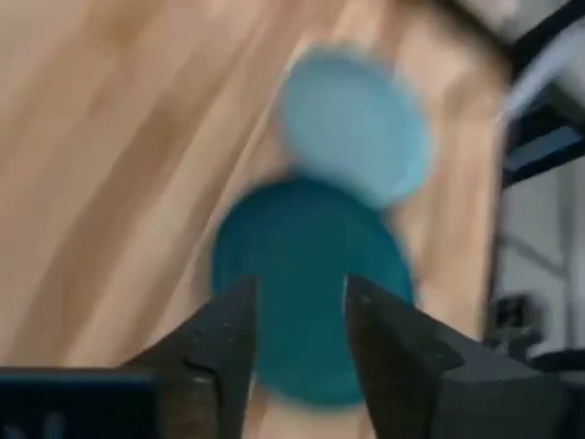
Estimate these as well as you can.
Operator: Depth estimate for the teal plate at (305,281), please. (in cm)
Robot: 36.6 cm.
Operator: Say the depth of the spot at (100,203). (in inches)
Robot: 12.0 in.
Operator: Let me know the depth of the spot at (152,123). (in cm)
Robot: 34.8 cm.
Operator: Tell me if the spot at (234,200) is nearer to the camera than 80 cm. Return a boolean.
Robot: True
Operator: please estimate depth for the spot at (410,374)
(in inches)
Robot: 2.7 in.
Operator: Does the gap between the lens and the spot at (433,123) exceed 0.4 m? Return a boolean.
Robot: True
